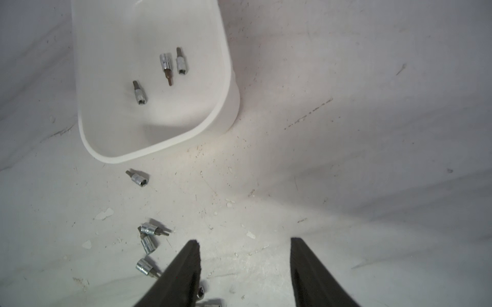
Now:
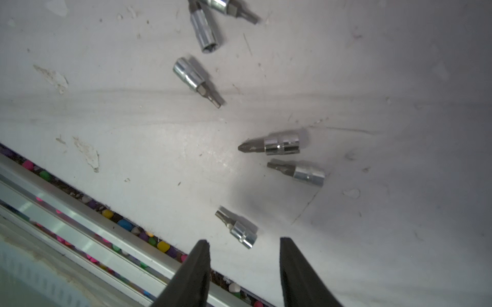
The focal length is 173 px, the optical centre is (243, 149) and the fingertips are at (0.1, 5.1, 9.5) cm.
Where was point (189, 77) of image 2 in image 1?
[143, 269]
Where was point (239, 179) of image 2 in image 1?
out of view
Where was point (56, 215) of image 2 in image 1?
out of view
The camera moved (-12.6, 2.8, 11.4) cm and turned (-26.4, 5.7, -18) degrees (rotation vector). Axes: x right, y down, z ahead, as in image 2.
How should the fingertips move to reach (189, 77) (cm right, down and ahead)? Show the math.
Same point in image 1: (143, 269)
Lens distortion: small
With the camera's turn undone = (143, 269) rotated by (26.4, -5.7, 18) degrees = (117, 145)
Disparity in x = 117 - 189 = -72 px
Pixels from centre = 117 - 243 = -126 px
Depth = (focal length * move right - pixels from centre * move ahead) / disparity = (173 * (-12.6) - (-126) * 11.4) / (-72) = (-2179.8 - (-1436.4)) / (-72) = -743.4 / (-72) = 10.3 cm
Right of the camera ≈ -3.2 cm
Down from the camera ≈ -4.0 cm
From the fingertips = (right, down, depth) - fingertips = (-3.2, -4.0, 10.3) - (0.1, 5.1, 9.5) = (-3.3, -9.1, 0.8) cm
Is that point where the fingertips would close? no
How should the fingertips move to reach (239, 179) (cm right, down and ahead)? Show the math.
Same point in image 1: out of view, so can't triangulate
Estimated depth ≈ 12.2 cm
Right of the camera = (x - centre x) * depth / focal length = (239 - 243) * 12.2 / 173 = -0.3 cm
Down from the camera = (y - centre y) * depth / focal length = (179 - 149) * 12.2 / 173 = 2.1 cm
From the fingertips = (right, down, depth) - fingertips = (-0.3, 2.1, 12.2) - (0.1, 5.1, 9.5) = (-0.4, -3.0, 2.7) cm
Is that point where the fingertips would close? no
